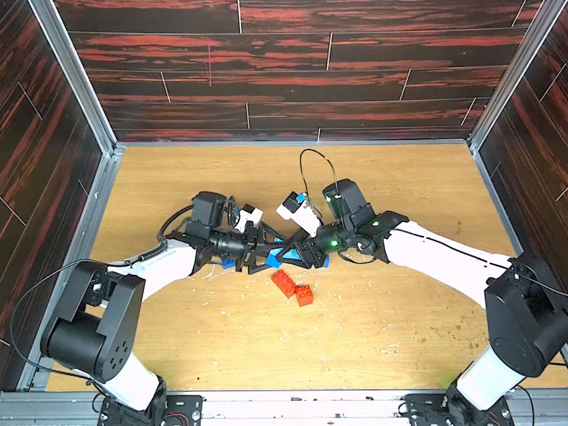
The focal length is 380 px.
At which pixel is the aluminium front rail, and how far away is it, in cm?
(236, 424), 75.2 cm
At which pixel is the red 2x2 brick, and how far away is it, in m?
(305, 295), 0.873 m
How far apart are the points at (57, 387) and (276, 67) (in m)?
0.894
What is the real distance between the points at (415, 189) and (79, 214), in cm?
98.1
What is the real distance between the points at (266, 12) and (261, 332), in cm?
74.3
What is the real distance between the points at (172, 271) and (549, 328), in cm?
52.1
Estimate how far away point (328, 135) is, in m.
1.225
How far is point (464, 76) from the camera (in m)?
1.054
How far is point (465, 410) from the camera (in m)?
0.653
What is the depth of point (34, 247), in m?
0.896
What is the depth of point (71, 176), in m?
1.041
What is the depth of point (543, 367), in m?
0.451
